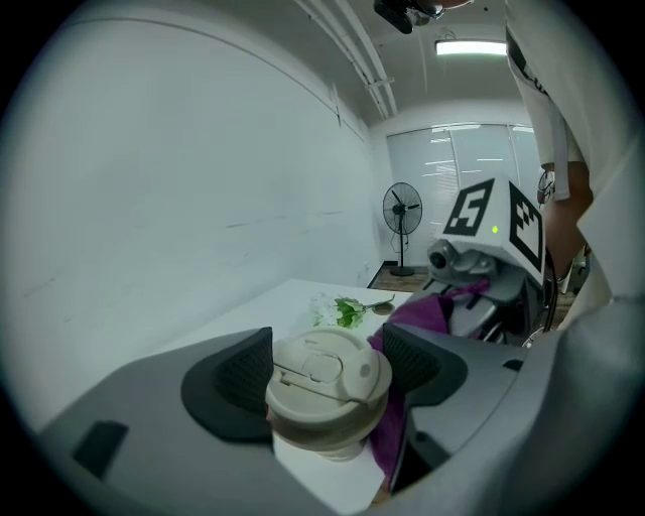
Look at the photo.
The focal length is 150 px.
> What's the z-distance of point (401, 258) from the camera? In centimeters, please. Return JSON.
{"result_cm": 260}
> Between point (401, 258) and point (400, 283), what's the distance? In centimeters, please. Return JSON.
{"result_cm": 60}
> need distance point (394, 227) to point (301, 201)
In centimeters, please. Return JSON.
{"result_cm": 200}
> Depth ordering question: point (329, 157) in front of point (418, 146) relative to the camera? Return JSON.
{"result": true}
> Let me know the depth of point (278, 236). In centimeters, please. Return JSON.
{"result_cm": 76}
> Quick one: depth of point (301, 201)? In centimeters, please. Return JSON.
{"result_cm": 91}
